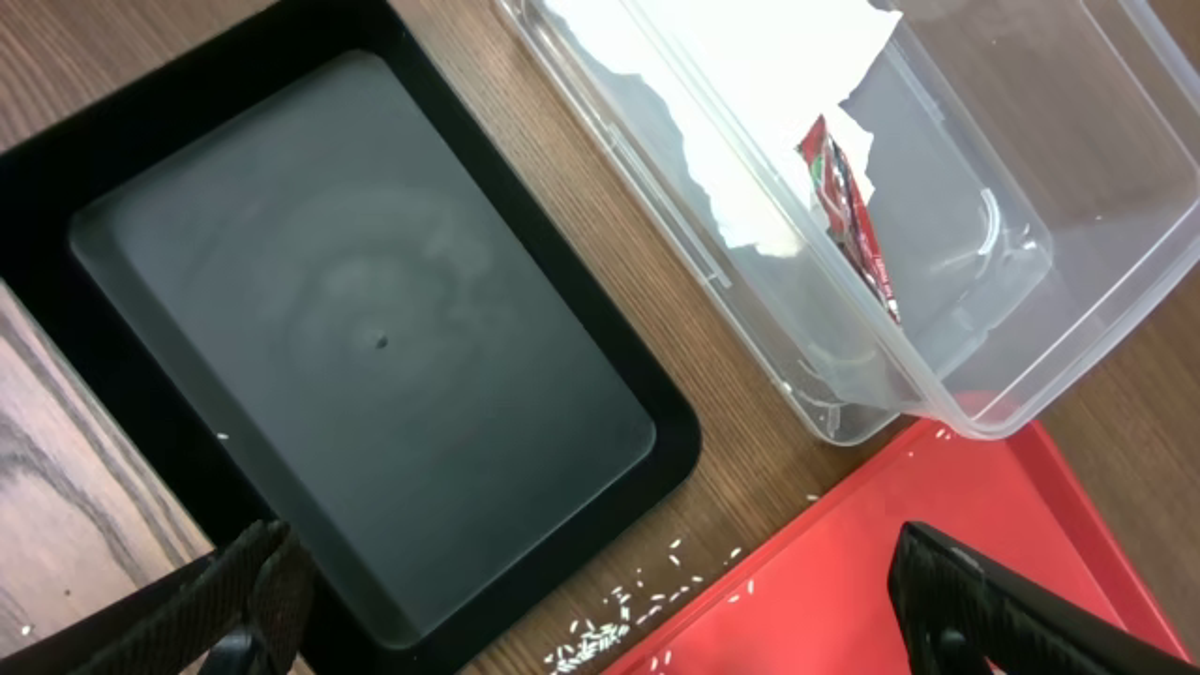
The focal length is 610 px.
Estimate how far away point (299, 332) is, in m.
0.284
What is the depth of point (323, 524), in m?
0.279
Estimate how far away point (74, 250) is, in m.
0.270
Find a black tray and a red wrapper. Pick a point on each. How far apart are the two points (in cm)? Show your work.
Black tray: at (357, 349), depth ≈ 28.8 cm
Red wrapper: at (852, 227), depth ≈ 27.3 cm
Gap in the image plane ≈ 23.5 cm
Depth gap = 28.8 - 27.3 = 1.5 cm
Distance = sqrt(gap in the image plane^2 + depth gap^2) = sqrt(23.5^2 + 1.5^2) = 23.5 cm
